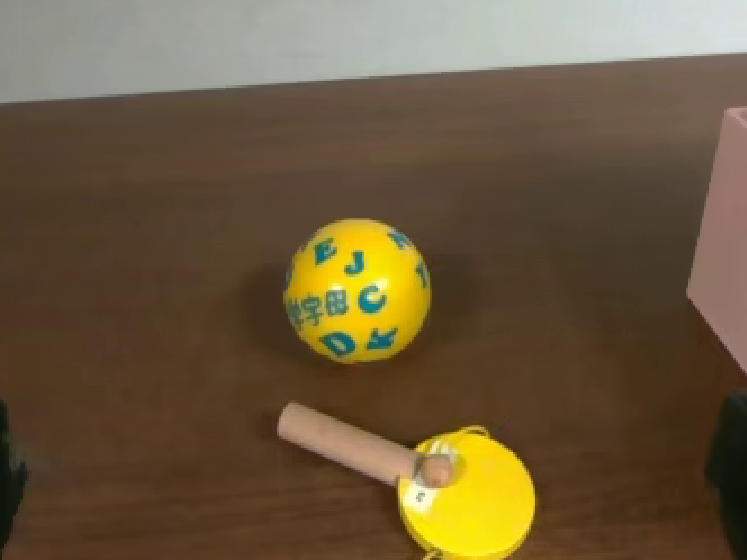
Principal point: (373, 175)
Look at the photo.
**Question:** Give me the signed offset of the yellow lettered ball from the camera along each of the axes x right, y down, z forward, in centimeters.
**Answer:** (-0.7, 4.7, 32.0)

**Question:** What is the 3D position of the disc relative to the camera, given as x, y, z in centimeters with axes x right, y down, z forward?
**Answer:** (3.3, 12.1, 25.6)

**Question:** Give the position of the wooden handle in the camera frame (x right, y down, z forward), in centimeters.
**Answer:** (-2.4, 10.1, 28.7)

